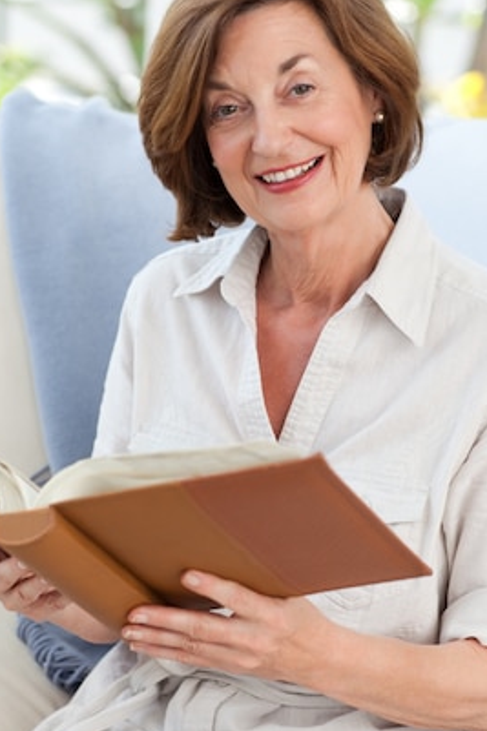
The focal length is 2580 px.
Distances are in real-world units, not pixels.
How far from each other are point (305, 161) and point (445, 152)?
0.74 m

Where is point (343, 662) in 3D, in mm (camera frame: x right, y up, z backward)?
(81, -241, -2098)

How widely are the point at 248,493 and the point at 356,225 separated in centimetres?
79

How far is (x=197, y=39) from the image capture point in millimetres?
2412

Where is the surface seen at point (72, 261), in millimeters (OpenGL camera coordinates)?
(-215, 130, -3245)

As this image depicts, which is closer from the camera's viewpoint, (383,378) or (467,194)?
(383,378)

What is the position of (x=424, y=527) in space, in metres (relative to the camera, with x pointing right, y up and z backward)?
(0.16, -0.14, -2.30)

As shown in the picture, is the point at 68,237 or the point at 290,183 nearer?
the point at 290,183

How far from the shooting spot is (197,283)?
2627 mm

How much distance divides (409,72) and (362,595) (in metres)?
0.52

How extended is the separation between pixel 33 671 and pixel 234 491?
1297 millimetres

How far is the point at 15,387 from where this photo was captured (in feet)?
10.9

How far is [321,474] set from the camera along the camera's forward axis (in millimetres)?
1701

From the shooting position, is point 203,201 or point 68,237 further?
point 68,237

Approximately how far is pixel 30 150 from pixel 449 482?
1243 millimetres

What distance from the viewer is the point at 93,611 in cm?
207

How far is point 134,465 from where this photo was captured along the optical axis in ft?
5.95

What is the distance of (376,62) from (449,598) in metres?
0.51

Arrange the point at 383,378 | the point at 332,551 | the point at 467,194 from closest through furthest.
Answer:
the point at 332,551
the point at 383,378
the point at 467,194

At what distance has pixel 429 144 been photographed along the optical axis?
3149 millimetres

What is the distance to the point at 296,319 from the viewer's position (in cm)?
257

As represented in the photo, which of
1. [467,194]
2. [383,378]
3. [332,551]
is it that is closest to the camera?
[332,551]

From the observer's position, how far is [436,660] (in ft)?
7.10
